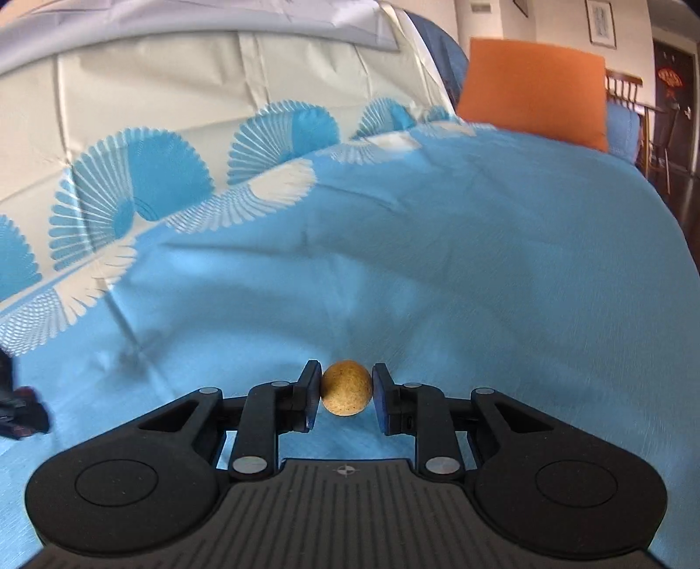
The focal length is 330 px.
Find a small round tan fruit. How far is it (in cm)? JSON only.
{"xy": [346, 382], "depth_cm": 12.3}
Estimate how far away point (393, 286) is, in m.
0.23
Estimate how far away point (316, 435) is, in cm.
14.5
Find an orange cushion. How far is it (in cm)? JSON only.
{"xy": [543, 89], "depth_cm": 77.1}
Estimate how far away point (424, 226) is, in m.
0.32
